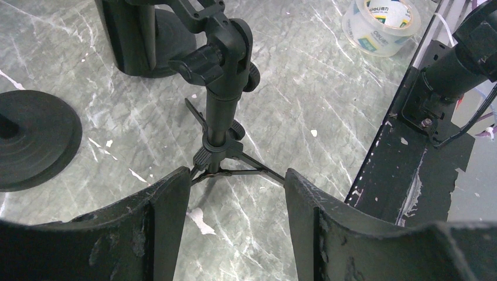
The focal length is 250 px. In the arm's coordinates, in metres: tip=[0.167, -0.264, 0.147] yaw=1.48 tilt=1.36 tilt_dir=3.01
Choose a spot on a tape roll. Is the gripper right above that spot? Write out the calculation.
Tape roll: pixel (384, 28)
Where the gripper would land: (219, 214)
Offset right in the image ≈ 0.221 m
Offset up in the image ≈ 0.267 m
Image right, in the arm's axes = (cos(yaw), sin(yaw)) = (cos(1.48), sin(1.48)) = (0.091, 0.996)
Image up, in the arm's axes = (-sin(yaw), cos(yaw)) = (-0.996, 0.091)
Move = offset right × image right + offset up × image up = 0.221 × (0.091, 0.996) + 0.267 × (-0.996, 0.091) = (-0.246, 0.244) m
Target = tip + move = (0.167, -0.264) + (-0.246, 0.244) = (-0.079, -0.020) m
Length of the move = √((-0.246)² + 0.244²) = 0.346 m
Lined up (within 0.02 m)? 0.346 ≥ 0.02, so no
